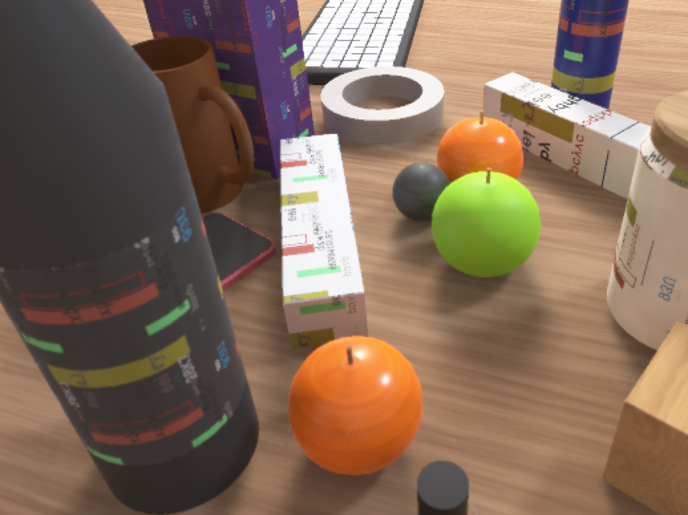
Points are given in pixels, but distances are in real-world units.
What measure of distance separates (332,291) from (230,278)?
0.307ft

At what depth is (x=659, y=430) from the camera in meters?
0.247

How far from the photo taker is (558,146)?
48.6 centimetres

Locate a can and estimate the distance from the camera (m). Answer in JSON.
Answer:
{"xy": [591, 31], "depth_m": 0.470}

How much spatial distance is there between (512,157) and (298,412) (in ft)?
0.812

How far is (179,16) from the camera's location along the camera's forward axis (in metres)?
0.459

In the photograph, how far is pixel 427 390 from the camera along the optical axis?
34.0 centimetres

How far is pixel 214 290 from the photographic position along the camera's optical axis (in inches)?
10.28

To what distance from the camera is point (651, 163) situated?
0.291 meters

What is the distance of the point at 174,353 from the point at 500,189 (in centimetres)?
21.5

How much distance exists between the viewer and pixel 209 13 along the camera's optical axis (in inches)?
17.49

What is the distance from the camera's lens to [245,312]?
400 mm

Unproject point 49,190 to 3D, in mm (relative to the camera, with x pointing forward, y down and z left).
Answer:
(190, -20, 85)

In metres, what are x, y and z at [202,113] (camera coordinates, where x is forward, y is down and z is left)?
(0.443, -0.101, 0.098)

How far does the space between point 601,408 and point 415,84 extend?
1.222 ft

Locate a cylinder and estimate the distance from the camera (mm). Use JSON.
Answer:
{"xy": [442, 506], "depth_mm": 251}
